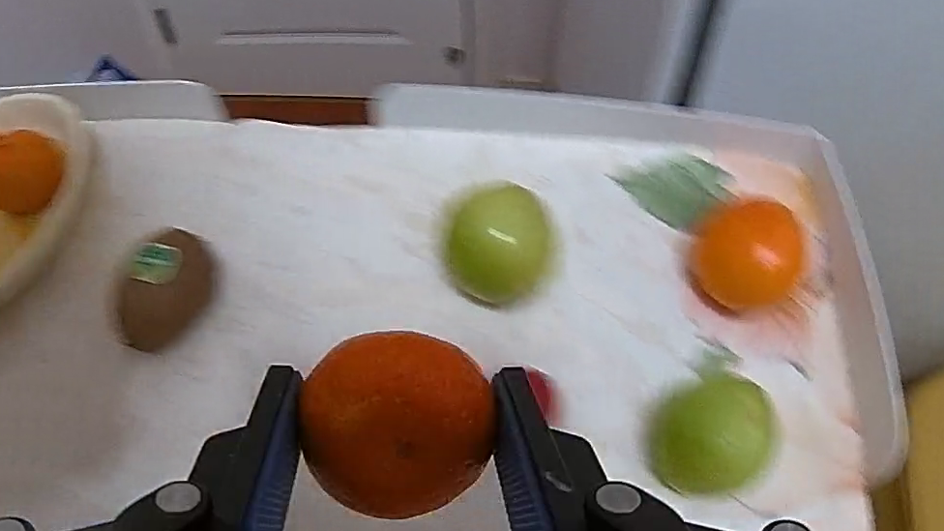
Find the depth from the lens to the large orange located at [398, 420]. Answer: 9.9 centimetres
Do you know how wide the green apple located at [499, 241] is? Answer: 4.9 centimetres
